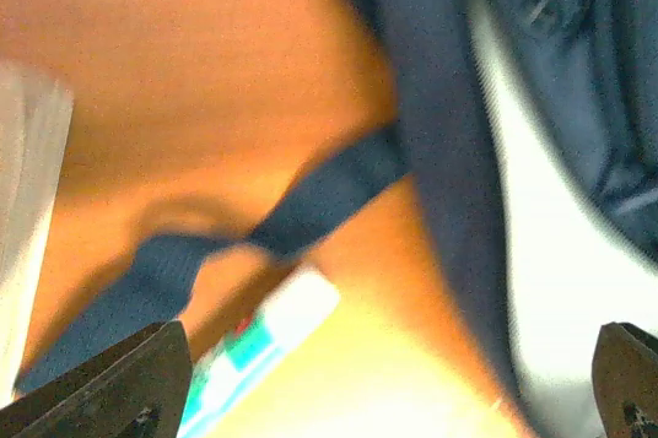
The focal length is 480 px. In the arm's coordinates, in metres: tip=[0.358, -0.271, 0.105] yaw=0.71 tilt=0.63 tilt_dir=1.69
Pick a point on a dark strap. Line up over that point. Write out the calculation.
Dark strap: pixel (151, 293)
Where the gripper would land: (309, 294)
Gap right in the image ≈ -0.050 m
Gap up in the image ≈ 0.001 m
Image right, in the arm's axes = (cos(yaw), sin(yaw)) = (cos(0.71), sin(0.71)) = (0.758, 0.652)
Image up, in the arm's axes = (-sin(yaw), cos(yaw)) = (-0.652, 0.758)
Move = gap right × image right + gap up × image up = -0.050 × (0.758, 0.652) + 0.001 × (-0.652, 0.758) = (-0.039, -0.032) m
Goal = tip + move = (0.358, -0.271) + (-0.039, -0.032) = (0.319, -0.303) m
Distance to move = √((-0.039)² + (-0.032)²) = 0.050 m
Lined up before the move (within 0.02 m)? 0.050 ≥ 0.02, so no
